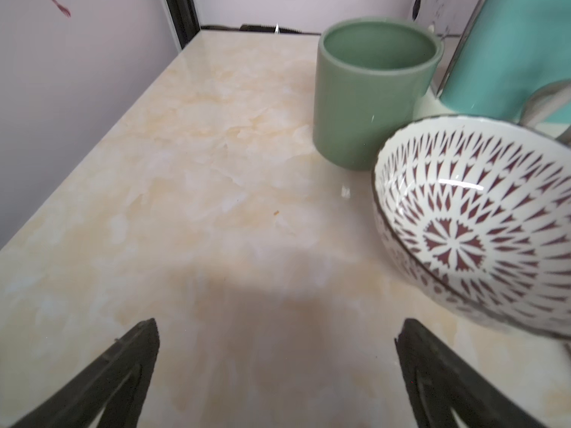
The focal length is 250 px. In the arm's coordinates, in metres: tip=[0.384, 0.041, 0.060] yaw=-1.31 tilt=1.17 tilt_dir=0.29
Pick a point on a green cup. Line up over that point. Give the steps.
Green cup: at (367, 103)
Spot straight below the gripper: (279, 360)
Offset right in the picture ≈ 0.061 m
Offset up in the picture ≈ 0.123 m
Picture right, in the arm's axes = (cos(yaw), sin(yaw)) = (cos(-1.31), sin(-1.31)) = (0.258, -0.966)
Picture up, in the arm's axes = (-sin(yaw), cos(yaw)) = (0.966, 0.258)
Move = offset right × picture right + offset up × picture up = 0.061 × (0.258, -0.966) + 0.123 × (0.966, 0.258) = (0.135, -0.027) m
New position = tip + move = (0.384, 0.041) + (0.135, -0.027) = (0.519, 0.014) m
Distance to move = √(0.135² + (-0.027)²) = 0.138 m
Lined up before moving (within 0.02 m)? 0.138 ≥ 0.02, so no
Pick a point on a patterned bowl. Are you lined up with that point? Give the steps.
Patterned bowl: at (498, 229)
Spot straight below the gripper: (279, 360)
Offset right in the picture ≈ 0.129 m
Offset up in the picture ≈ 0.057 m
Picture right, in the arm's axes = (cos(yaw), sin(yaw)) = (cos(-1.31), sin(-1.31)) = (0.258, -0.966)
Picture up, in the arm's axes = (-sin(yaw), cos(yaw)) = (0.966, 0.258)
Move = offset right × picture right + offset up × picture up = 0.129 × (0.258, -0.966) + 0.057 × (0.966, 0.258) = (0.088, -0.110) m
New position = tip + move = (0.384, 0.041) + (0.088, -0.110) = (0.472, -0.069) m
Distance to move = √(0.088² + (-0.110)²) = 0.141 m
Lined up (within 0.02 m)? 0.141 ≥ 0.02, so no
